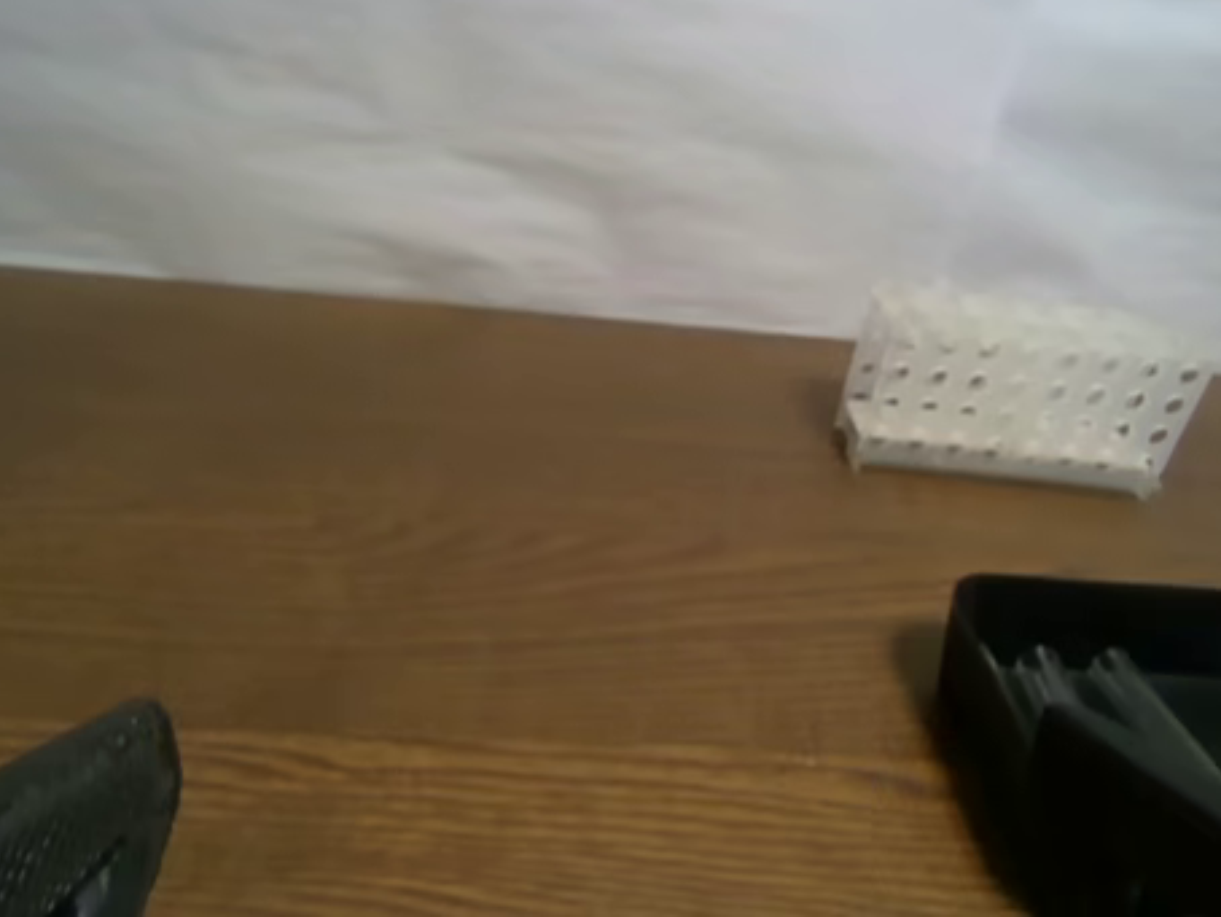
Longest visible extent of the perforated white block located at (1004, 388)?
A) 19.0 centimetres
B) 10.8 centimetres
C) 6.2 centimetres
A
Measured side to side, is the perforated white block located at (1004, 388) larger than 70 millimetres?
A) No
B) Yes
B
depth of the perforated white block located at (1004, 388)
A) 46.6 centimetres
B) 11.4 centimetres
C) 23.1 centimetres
A
